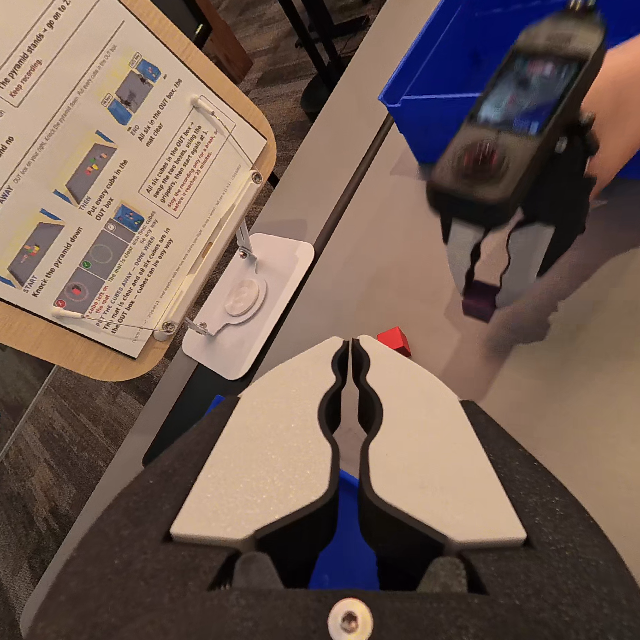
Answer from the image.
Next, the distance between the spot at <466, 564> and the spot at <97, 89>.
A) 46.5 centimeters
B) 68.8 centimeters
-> A
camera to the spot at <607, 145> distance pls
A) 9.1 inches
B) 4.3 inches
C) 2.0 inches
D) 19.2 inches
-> A
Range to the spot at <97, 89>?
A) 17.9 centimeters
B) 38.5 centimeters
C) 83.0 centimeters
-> B
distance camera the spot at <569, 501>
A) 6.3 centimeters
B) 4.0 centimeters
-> A
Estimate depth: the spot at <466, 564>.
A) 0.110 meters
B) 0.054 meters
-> B
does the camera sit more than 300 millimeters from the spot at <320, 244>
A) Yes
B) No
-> A
